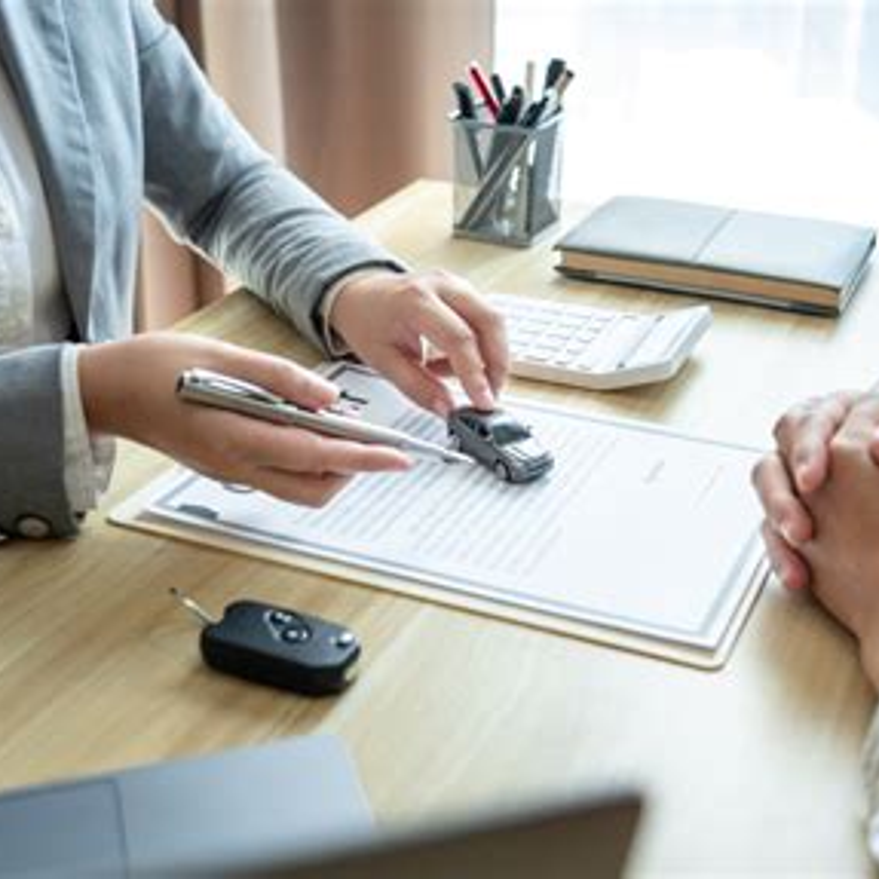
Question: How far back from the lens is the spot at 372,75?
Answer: 73.8in

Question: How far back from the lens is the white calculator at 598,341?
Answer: 48.3in

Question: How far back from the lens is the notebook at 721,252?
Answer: 52.7in

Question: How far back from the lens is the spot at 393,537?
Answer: 40.7in

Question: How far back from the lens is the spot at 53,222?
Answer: 47.4in

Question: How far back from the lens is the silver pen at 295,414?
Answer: 40.1in

